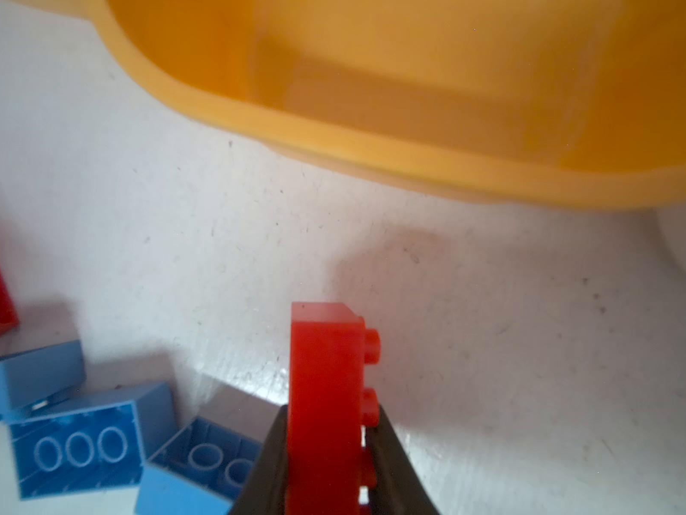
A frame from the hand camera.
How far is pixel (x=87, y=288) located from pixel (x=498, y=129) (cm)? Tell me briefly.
Roughly 19.7 cm in a straight line.
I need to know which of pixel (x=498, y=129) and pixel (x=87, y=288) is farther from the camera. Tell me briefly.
It would be pixel (x=87, y=288).
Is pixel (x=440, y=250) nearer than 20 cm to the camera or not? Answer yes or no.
yes
